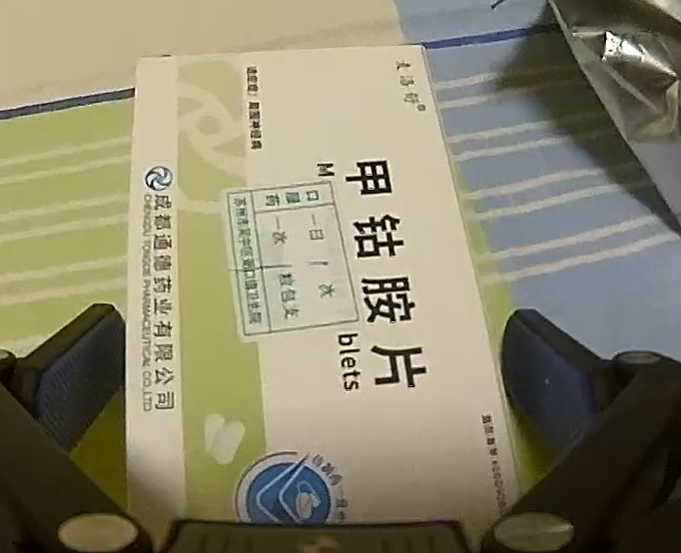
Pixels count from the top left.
Of the two, pixel <560, 344> and the white rectangular cardboard medicine box located at <322, 264>, which is closest to the camera?
Answer: pixel <560, 344>
Say the depth of pixel <305, 160>. In centimeters, please. No need to be exact. Say it as you would aloud.
Answer: sixteen centimetres
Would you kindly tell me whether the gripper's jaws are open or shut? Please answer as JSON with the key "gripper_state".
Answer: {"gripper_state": "open"}
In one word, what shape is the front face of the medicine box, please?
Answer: Rectangular
From this vantage point, how far off is pixel <433, 358>, in centimeters? No need to be exact. Say it as you would aloud.
Answer: fourteen centimetres
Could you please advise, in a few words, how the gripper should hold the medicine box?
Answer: Gently by its sides, without crushing it.
What's the camera's distance to pixel <465, 171>, in centimeters? No need to be exact. Say it as you would aloud.
Answer: nineteen centimetres
